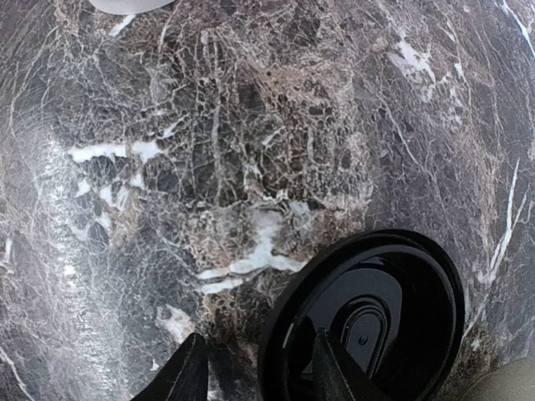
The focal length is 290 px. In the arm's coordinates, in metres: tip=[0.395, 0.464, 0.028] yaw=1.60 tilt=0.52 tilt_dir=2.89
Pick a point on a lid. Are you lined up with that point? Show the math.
Lid: at (383, 290)
Where the gripper would land: (260, 345)
Offset right in the image ≈ 0.051 m
Offset up in the image ≈ 0.016 m
Image right, in the arm's axes = (cos(yaw), sin(yaw)) = (cos(1.60), sin(1.60)) = (-0.029, 1.000)
Image up, in the arm's axes = (-sin(yaw), cos(yaw)) = (-1.000, -0.029)
Move = offset right * image right + offset up * image up = 0.051 * (-0.029, 1.000) + 0.016 * (-1.000, -0.029) = (-0.017, 0.051) m
New position = tip + move = (0.395, 0.464) + (-0.017, 0.051) = (0.378, 0.515) m
Length of the move = sqrt((-0.017)^2 + 0.051^2) = 0.054 m
Lined up (within 0.02 m)? 0.054 >= 0.02, so no
